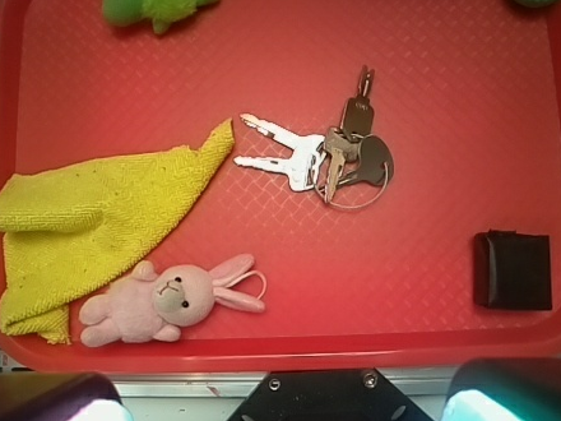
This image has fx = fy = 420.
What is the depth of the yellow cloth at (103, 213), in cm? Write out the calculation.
Real span: about 9.4 cm
Edges: (56, 169), (147, 254)
Span in the image = sqrt((147 - 56)^2 + (254 - 169)^2) = 125 px
Depth = focal length * real span / span in the image = 420 * 9.4 / 125 = 31.6 cm
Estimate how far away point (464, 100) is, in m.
0.312
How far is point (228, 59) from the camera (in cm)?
32.0
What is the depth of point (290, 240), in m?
0.309
